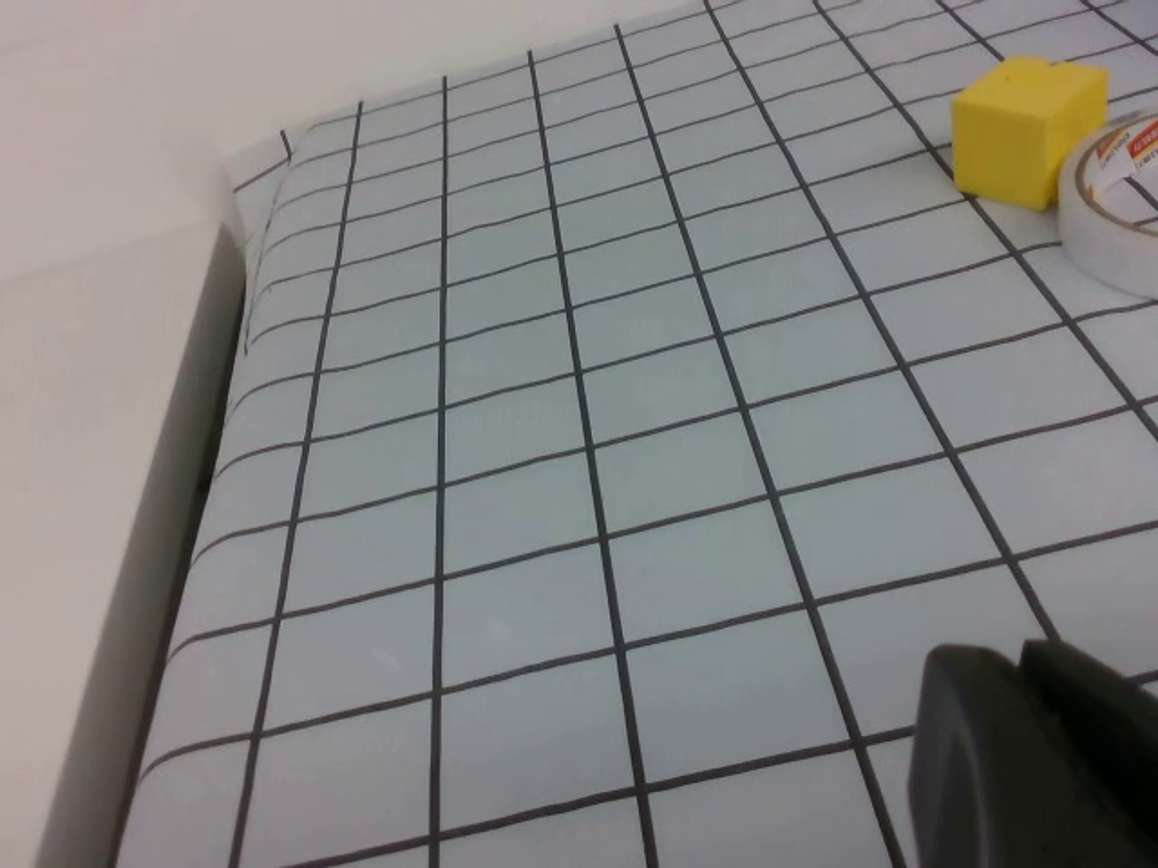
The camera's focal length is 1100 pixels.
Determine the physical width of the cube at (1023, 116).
Just about 4.1 cm.
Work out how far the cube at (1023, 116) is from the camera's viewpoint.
Its depth is about 35.1 cm.
